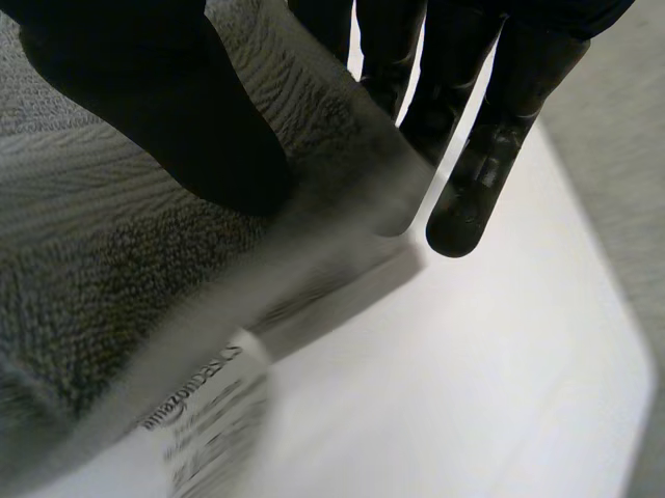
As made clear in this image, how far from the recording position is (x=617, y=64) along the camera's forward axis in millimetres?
489

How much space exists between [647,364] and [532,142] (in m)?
0.338

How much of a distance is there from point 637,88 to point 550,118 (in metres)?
0.098

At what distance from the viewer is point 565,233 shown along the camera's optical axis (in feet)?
1.697

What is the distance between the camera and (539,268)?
1.546 ft

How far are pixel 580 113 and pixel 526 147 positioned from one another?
8.6cm

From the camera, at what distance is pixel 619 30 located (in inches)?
18.87

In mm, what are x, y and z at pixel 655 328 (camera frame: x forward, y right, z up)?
(538, 433, -110)

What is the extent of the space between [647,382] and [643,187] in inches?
10.12

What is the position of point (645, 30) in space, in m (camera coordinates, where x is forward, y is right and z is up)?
(0.465, 0.362, 0.246)

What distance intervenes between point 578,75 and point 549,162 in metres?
0.112

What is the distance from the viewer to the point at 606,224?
0.542 m

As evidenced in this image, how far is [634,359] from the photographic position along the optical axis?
529mm

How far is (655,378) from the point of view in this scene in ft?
1.798

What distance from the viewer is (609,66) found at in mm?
495

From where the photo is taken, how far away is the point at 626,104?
0.494 meters

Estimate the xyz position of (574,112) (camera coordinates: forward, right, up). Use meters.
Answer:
(0.533, 0.322, 0.175)

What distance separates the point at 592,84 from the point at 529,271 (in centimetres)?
26.1
